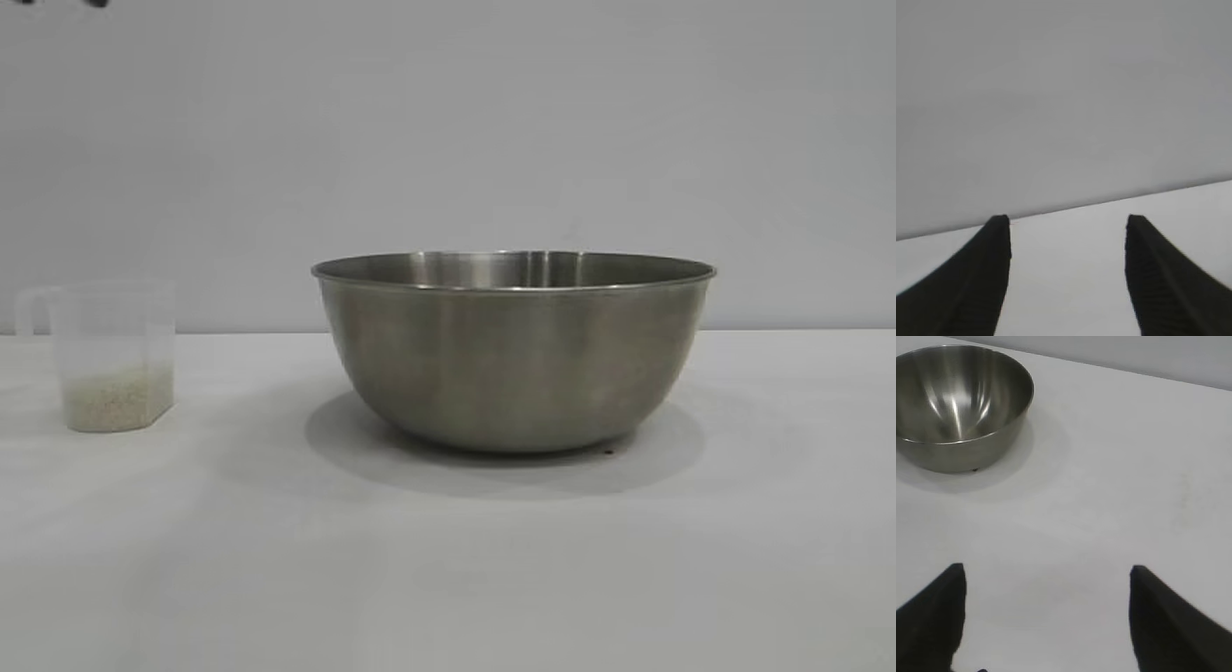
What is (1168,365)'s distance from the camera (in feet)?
2.181

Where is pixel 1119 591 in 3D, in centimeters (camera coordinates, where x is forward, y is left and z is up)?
(37.4, -5.7, -9.0)

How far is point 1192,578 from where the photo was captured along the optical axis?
1.279ft

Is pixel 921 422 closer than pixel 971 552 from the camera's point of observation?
No

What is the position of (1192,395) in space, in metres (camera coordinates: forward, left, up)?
(0.621, -0.218, 0.185)

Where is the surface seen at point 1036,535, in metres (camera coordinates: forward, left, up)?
(0.412, 0.032, -0.036)

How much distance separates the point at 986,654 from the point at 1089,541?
0.530 ft

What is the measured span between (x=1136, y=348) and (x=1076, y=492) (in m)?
0.359

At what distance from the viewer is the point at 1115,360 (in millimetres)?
693

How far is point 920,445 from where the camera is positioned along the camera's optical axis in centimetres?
39.5

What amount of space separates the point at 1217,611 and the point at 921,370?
491mm

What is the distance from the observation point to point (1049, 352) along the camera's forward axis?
2.381 ft

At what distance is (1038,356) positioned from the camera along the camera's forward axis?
686 millimetres

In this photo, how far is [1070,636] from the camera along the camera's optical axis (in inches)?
13.41

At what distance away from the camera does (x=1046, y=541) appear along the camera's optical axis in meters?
0.408

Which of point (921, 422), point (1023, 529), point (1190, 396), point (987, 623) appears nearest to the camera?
point (987, 623)

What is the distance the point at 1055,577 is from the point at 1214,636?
303 millimetres

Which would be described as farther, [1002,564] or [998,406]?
[998,406]

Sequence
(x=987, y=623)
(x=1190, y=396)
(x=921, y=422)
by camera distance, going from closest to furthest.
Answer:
(x=987, y=623)
(x=921, y=422)
(x=1190, y=396)

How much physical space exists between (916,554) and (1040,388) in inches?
14.14

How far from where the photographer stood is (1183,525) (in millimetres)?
435

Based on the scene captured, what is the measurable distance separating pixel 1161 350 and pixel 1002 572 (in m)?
0.502
